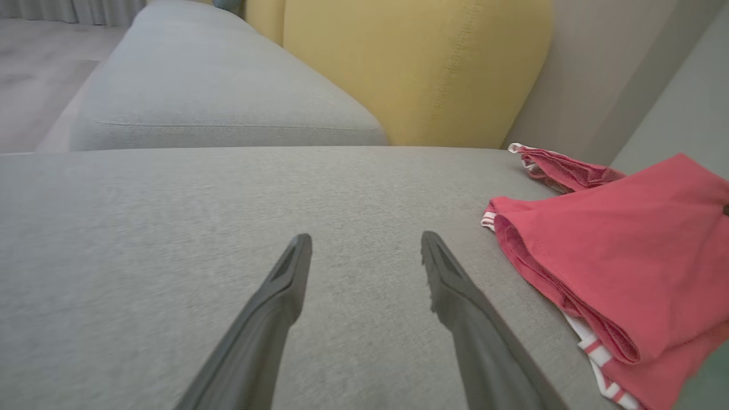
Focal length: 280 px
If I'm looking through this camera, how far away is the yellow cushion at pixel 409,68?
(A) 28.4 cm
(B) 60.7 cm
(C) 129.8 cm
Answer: B
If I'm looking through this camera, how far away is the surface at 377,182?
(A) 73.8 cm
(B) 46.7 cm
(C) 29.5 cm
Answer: C
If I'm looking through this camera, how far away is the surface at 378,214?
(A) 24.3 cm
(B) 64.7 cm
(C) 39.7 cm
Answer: A
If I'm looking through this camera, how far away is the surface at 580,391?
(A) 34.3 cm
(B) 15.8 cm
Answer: B
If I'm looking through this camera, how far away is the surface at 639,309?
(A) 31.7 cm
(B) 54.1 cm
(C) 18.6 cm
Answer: C
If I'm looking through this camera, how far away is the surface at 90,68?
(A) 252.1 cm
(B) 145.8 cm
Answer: B
